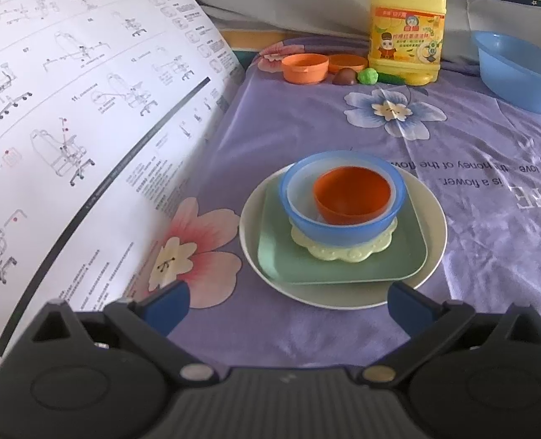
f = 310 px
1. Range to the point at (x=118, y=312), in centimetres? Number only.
8.9
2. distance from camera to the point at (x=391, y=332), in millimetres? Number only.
209
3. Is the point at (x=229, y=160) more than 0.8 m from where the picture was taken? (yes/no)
No.
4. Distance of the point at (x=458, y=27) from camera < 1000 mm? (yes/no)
Yes.
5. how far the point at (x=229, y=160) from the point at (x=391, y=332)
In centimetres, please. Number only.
28.2
